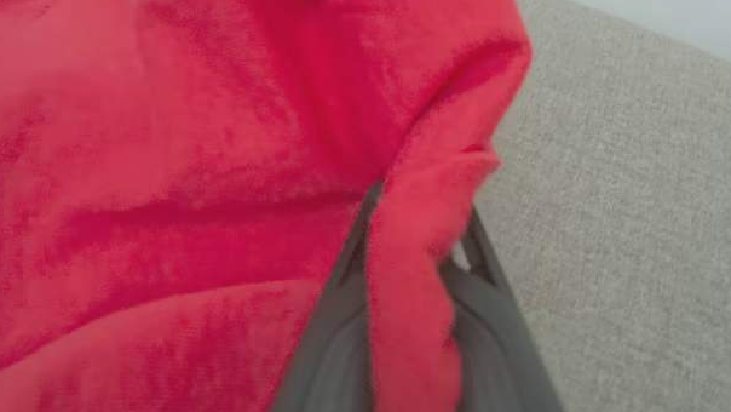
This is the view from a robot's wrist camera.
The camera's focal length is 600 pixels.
(1) What depth does the camera see the surface at (677, 143) at?
Solution: The surface at (677, 143) has a depth from the camera of 220 mm.
(2) Range to the surface at (626, 78)?
Solution: In this image, the depth of the surface at (626, 78) is roughly 244 mm.
(3) Checking: how far is the surface at (174, 233) from the surface at (626, 78)?
Solution: Measured point to point, the surface at (174, 233) and the surface at (626, 78) are 201 mm apart.
